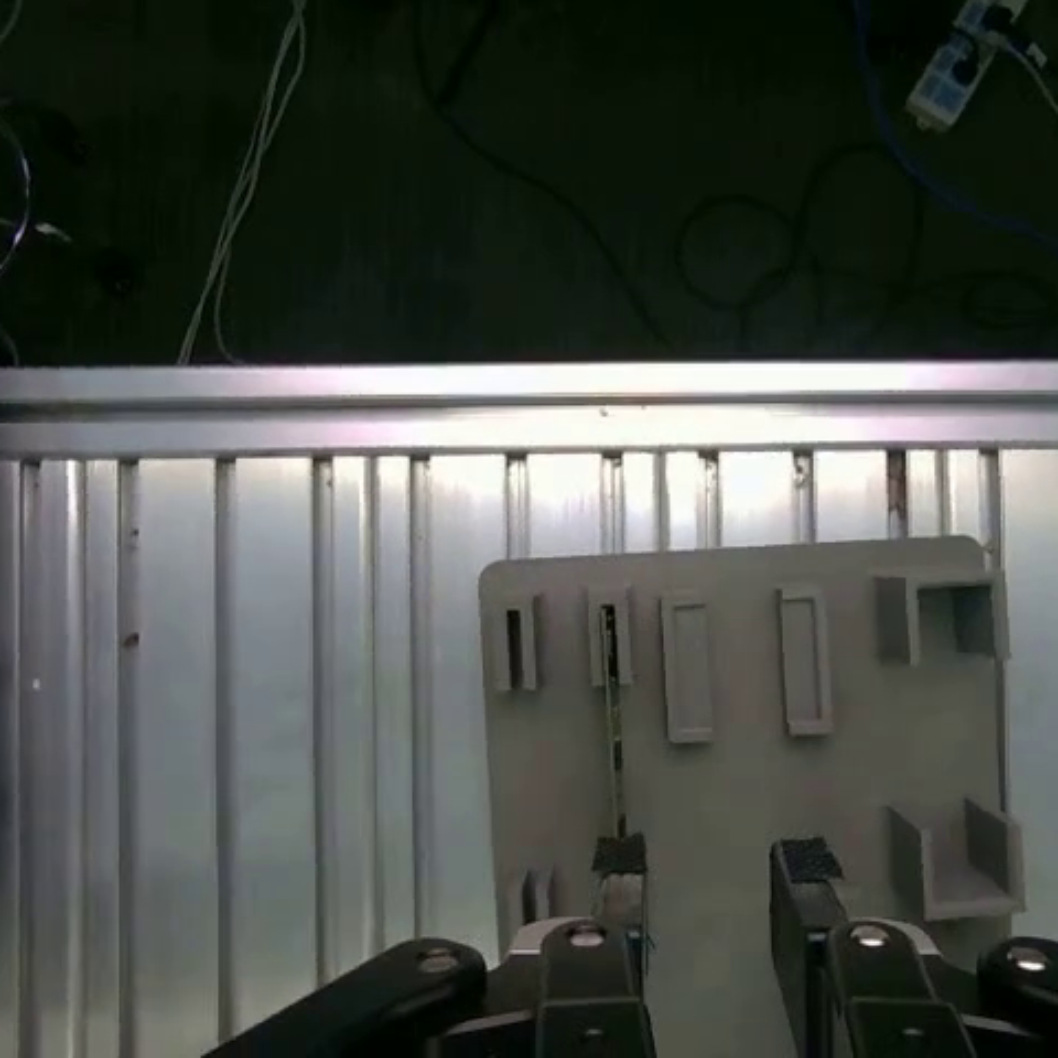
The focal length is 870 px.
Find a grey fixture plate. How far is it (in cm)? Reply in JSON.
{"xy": [803, 728], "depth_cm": 34.2}
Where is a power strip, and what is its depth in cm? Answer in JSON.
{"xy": [940, 100], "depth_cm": 121.0}
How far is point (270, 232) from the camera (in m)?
1.185
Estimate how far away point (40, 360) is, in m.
1.162
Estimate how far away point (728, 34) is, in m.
1.210
